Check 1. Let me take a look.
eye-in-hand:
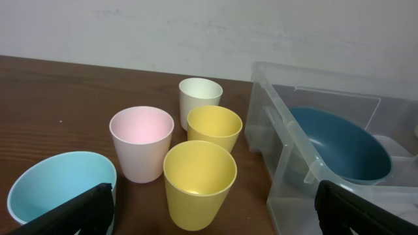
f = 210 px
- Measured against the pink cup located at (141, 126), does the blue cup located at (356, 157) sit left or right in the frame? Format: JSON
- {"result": "right"}
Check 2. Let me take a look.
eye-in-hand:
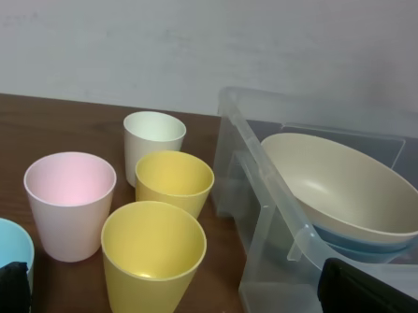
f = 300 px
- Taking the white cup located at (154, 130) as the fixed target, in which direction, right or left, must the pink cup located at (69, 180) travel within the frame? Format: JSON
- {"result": "right"}
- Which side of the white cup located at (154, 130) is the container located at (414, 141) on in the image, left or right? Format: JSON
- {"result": "right"}
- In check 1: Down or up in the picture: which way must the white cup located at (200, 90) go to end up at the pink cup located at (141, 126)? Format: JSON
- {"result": "down"}
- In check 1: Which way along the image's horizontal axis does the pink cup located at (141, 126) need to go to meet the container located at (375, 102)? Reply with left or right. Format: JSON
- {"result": "right"}
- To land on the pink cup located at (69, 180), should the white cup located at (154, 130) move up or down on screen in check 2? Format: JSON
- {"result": "down"}
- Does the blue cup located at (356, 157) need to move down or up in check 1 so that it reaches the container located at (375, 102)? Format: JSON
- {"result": "up"}
